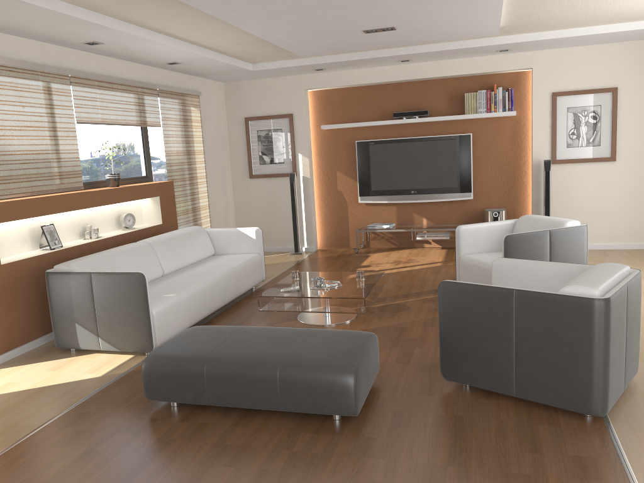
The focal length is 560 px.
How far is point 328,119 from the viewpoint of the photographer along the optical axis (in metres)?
8.04

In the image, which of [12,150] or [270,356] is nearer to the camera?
[270,356]

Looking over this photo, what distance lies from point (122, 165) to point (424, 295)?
360 centimetres

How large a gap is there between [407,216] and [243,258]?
9.91 ft

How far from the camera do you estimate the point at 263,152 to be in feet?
26.7

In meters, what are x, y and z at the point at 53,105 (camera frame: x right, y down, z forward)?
(-2.36, -1.19, 4.90)

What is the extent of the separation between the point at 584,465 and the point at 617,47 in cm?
585

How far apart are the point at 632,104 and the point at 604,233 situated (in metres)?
1.60

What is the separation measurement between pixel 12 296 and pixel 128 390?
58.9 inches

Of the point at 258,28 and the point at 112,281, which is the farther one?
the point at 258,28

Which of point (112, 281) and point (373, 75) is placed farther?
point (373, 75)

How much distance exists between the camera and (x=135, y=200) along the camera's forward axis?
20.7 feet

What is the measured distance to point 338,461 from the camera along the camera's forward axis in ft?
8.57

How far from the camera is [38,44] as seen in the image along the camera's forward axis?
476 centimetres

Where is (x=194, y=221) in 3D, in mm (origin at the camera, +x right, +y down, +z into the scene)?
(-1654, -265, 7243)

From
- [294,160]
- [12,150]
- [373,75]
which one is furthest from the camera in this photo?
[294,160]

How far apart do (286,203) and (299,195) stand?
0.24 m

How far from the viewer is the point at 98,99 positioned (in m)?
5.47

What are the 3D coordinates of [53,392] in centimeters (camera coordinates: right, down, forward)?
(-175, 98, 363)

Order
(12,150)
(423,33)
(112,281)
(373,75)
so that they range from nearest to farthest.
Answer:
(112,281)
(12,150)
(423,33)
(373,75)

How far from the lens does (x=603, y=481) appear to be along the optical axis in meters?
2.35

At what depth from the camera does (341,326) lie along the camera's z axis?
4.63 metres

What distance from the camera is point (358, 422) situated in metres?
2.98
